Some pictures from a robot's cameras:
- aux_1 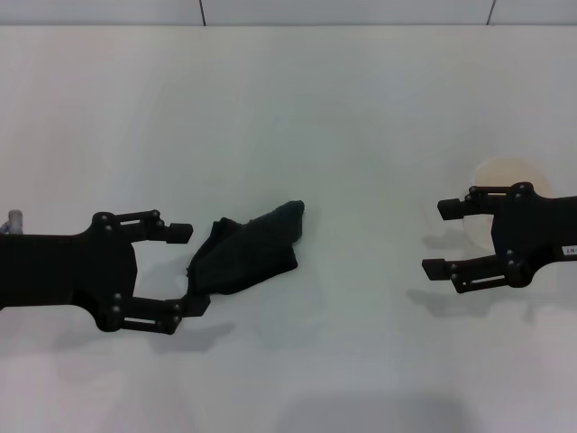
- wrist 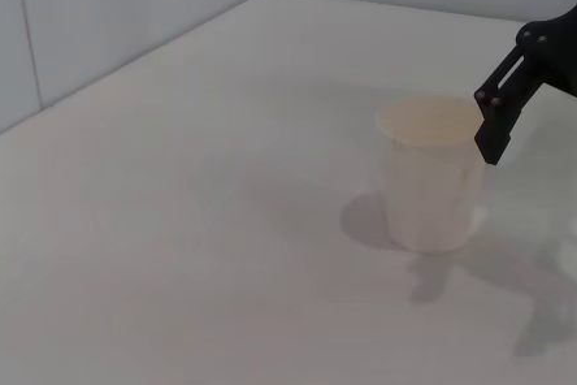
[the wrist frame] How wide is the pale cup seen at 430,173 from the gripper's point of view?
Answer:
6.1 centimetres
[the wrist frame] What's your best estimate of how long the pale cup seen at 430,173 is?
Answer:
9.8 centimetres
